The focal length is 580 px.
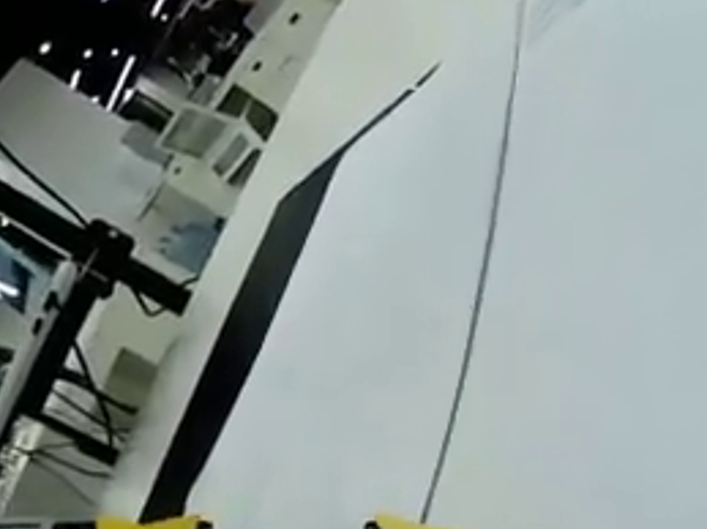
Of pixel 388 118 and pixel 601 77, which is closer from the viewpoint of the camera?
pixel 601 77

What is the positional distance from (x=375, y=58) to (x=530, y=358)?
1.379 ft

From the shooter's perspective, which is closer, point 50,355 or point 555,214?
point 555,214

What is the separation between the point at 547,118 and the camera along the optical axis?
0.189 meters

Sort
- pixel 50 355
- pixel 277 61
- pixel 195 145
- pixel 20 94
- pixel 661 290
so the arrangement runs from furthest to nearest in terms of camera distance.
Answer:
pixel 20 94 > pixel 195 145 > pixel 277 61 > pixel 50 355 > pixel 661 290

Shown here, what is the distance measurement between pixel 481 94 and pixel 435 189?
0.052 metres

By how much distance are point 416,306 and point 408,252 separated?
37 mm

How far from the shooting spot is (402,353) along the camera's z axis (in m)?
0.192

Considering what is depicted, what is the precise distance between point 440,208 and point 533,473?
12.9 centimetres

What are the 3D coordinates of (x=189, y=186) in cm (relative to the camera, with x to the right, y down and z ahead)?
(-102.7, -49.8, 352.3)

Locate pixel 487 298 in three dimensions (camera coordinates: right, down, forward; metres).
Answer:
(0.040, 0.010, 0.167)

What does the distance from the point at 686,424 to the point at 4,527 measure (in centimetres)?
28.6

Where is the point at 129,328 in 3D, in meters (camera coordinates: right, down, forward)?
(-0.795, 0.230, 1.943)

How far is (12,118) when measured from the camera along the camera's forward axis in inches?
158.77

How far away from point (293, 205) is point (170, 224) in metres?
3.861

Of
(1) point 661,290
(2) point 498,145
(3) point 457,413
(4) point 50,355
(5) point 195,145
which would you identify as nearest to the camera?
(1) point 661,290

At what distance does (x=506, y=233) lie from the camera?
17.6 centimetres

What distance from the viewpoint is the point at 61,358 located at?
53.2 centimetres

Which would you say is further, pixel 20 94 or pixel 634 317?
pixel 20 94

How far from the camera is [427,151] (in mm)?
272

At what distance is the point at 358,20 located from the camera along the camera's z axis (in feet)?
2.257

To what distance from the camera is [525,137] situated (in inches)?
7.70

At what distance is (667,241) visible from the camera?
0.383ft
